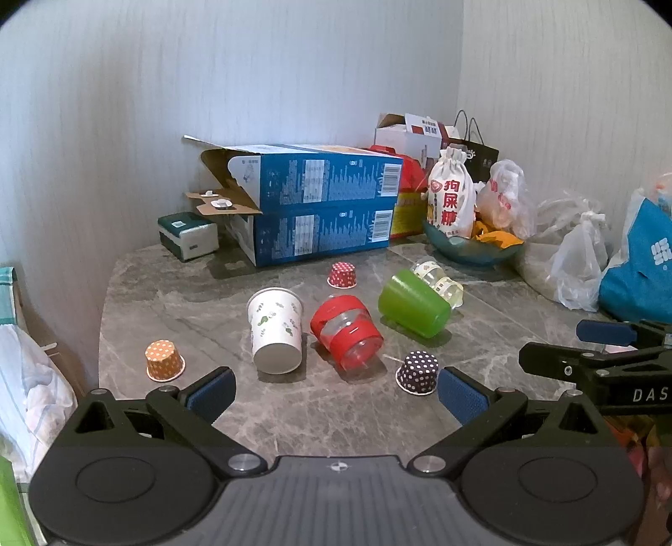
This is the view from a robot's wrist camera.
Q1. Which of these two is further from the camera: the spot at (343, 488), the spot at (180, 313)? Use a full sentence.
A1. Looking at the spot at (343, 488) and the spot at (180, 313), the one further back is the spot at (180, 313).

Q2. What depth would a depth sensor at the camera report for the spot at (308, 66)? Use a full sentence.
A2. In this image, the depth of the spot at (308, 66) is roughly 25.3in.

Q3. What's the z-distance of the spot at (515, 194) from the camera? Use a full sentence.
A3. From the lens, the spot at (515, 194) is about 21.5in away.

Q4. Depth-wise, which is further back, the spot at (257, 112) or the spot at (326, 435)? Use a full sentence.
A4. For the spot at (257, 112) versus the spot at (326, 435), the deeper object is the spot at (257, 112).

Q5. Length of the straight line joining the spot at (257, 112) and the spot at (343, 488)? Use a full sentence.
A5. A string stretched from the spot at (257, 112) to the spot at (343, 488) would measure 31.0in.

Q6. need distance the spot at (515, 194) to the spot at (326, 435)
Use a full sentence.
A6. The straight-line distance between the spot at (515, 194) and the spot at (326, 435) is 22.8in.

